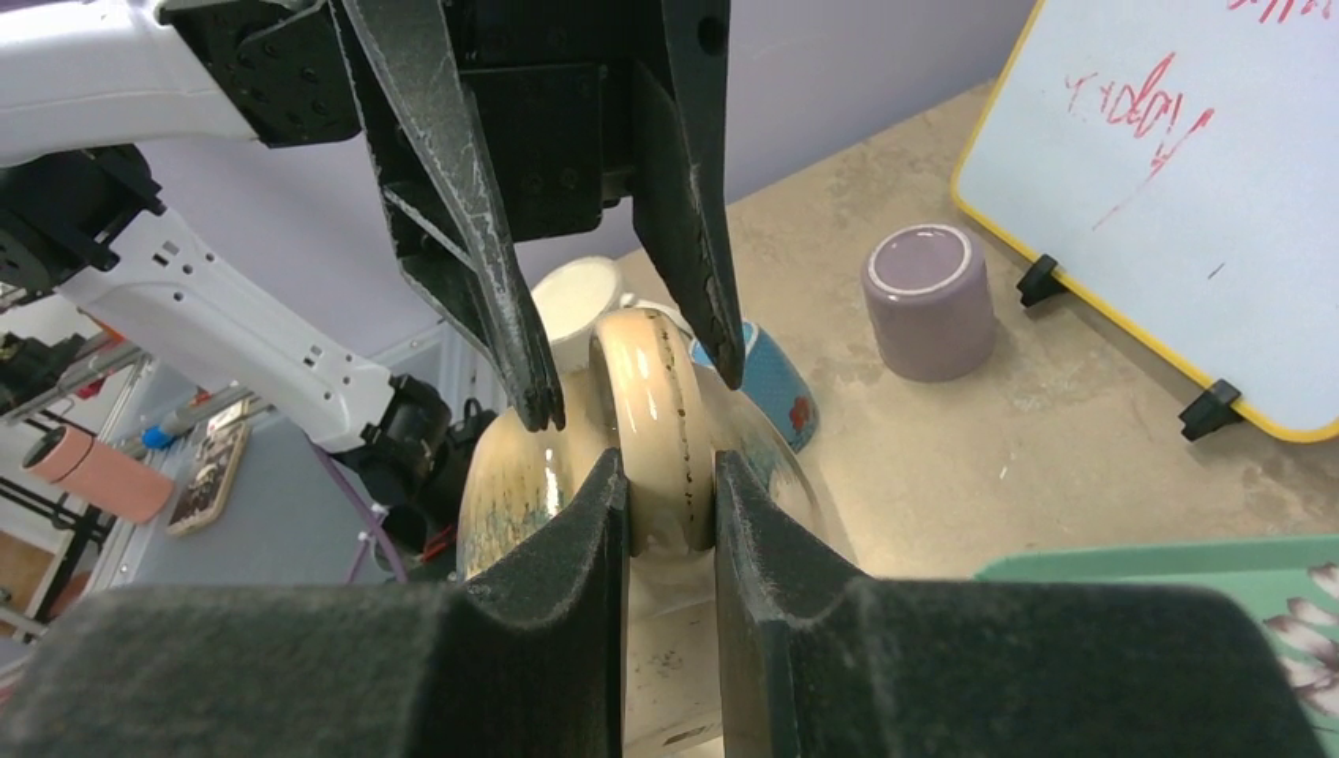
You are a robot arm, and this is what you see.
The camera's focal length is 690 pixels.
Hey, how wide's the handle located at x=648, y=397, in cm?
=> 1.7
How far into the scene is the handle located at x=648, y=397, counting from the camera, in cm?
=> 12.9
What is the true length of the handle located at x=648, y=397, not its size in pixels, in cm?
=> 5.1
